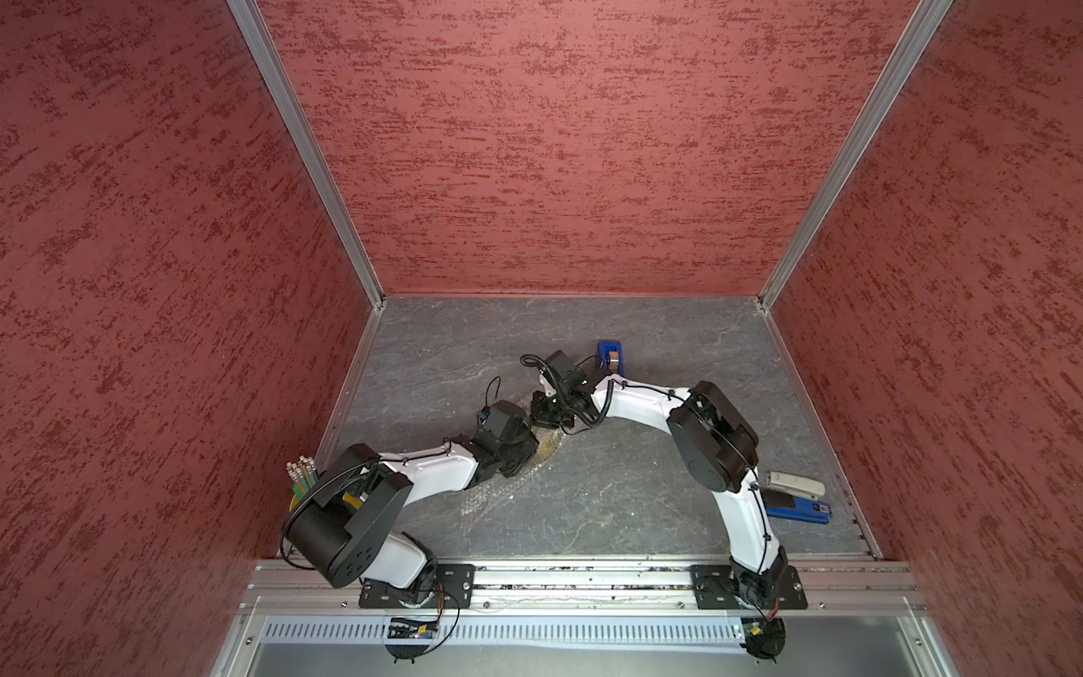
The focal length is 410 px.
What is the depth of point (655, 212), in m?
1.038
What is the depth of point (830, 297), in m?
1.001
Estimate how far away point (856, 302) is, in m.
0.915
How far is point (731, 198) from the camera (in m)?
1.012
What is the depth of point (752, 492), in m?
0.589
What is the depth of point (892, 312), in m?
0.819
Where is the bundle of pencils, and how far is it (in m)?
(303, 473), 0.718 m
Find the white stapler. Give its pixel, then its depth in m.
(806, 487), 0.843 m
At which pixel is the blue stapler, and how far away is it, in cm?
(804, 510), 81.9 cm
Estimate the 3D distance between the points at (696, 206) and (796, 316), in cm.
43.4
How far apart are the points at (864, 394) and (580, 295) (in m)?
0.743
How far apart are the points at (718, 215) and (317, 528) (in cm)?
104.5
